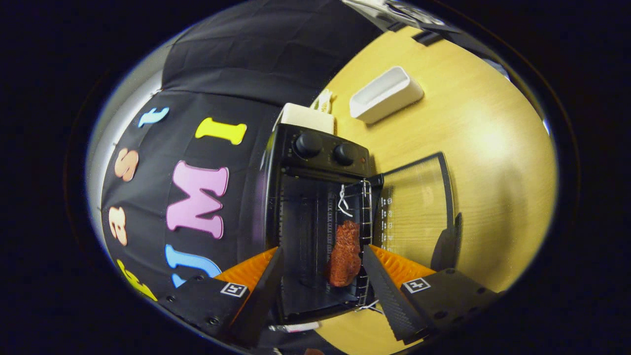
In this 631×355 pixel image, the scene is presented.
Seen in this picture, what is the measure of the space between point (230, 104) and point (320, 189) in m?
1.075

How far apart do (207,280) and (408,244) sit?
0.815ft

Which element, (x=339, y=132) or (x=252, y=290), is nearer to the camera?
(x=252, y=290)

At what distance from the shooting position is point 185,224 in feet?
1.722

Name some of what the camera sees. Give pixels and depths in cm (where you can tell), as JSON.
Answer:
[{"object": "cream box", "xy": [305, 117], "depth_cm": 38.8}, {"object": "white rectangular container", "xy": [387, 93]}, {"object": "wire rack", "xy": [365, 217]}, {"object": "wooden table", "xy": [493, 148]}, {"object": "black toaster oven", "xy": [315, 162], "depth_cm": 20.7}]

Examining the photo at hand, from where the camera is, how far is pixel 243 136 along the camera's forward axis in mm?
832

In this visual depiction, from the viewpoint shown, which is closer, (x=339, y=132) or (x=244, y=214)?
(x=339, y=132)

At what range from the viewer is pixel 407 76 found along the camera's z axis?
0.164 metres

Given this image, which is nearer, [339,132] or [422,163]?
[422,163]

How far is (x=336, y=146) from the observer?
9.06 inches

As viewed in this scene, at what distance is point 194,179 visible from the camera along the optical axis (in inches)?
24.54

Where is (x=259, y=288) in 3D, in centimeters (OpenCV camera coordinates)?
(-3.7, 7.2, 7.3)

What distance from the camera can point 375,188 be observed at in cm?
24.3

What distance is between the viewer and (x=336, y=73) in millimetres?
787

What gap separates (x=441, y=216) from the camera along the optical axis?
0.165 m

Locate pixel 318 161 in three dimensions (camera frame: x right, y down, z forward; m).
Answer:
(-0.002, -0.033, 0.210)

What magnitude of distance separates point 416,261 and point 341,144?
0.233 m

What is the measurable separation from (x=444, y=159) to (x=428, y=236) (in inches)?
4.78
